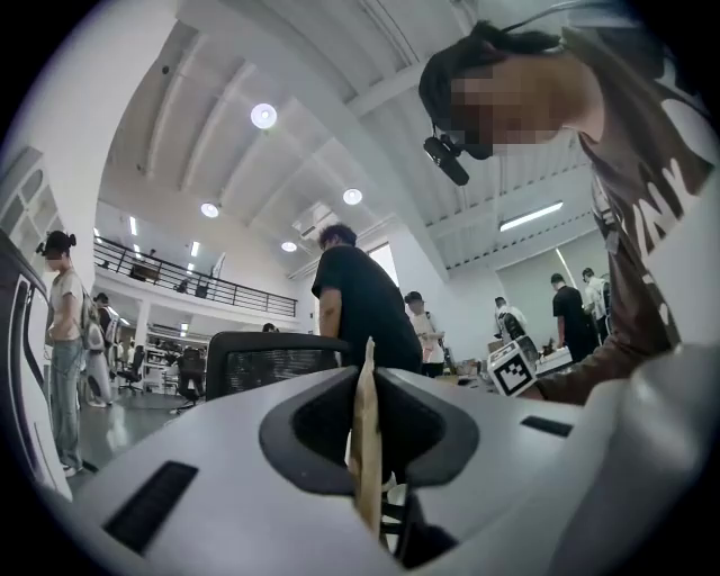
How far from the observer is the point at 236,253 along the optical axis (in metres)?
5.42

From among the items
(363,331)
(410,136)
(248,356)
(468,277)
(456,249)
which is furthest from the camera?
(468,277)

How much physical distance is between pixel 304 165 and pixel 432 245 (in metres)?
3.88

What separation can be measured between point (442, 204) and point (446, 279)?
2.29m

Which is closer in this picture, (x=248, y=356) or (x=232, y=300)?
(x=248, y=356)

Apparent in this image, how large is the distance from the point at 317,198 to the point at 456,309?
5068 millimetres

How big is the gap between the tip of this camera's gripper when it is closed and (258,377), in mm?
344

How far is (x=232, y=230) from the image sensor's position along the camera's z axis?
5354mm

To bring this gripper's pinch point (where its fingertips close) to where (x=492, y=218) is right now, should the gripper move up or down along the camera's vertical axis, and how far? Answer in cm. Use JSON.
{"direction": "up", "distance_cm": 110.7}

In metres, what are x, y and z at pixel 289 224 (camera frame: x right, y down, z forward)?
(-2.709, -2.353, 5.901)

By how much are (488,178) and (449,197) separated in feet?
1.92

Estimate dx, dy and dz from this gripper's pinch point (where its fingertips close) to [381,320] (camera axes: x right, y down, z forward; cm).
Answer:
(8.0, 9.1, 60.8)

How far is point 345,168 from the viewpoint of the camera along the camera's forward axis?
12.670ft

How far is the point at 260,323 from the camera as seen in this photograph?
5.42 m

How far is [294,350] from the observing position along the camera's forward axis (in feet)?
1.26

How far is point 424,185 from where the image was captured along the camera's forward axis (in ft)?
5.71

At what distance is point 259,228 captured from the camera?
584.2cm

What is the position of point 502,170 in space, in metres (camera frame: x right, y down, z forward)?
(1.753, -1.454, 1.497)

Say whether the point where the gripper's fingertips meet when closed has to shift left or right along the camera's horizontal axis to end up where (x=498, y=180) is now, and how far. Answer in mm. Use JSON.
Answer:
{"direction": "right", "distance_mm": 1763}

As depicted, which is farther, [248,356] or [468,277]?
[468,277]

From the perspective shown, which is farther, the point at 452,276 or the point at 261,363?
the point at 452,276

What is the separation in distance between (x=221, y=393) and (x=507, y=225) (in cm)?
316.6

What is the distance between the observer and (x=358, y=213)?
5.28 meters

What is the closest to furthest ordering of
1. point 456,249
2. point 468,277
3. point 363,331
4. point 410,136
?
point 363,331 → point 410,136 → point 456,249 → point 468,277

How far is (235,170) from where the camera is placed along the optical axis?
12.205 ft

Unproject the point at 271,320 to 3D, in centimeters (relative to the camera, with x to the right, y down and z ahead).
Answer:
(-329.6, 122.6, 573.5)

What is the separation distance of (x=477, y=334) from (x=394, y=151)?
382.5 centimetres
